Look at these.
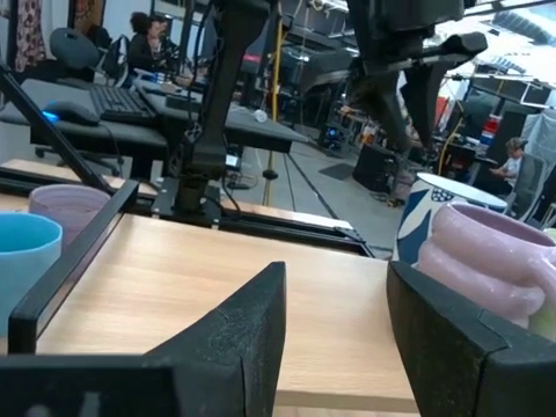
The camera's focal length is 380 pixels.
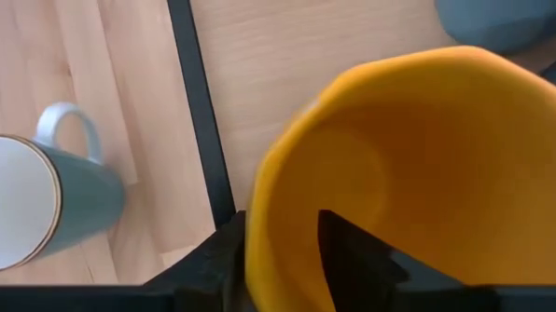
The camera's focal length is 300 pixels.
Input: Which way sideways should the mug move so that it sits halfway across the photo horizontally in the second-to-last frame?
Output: Right.
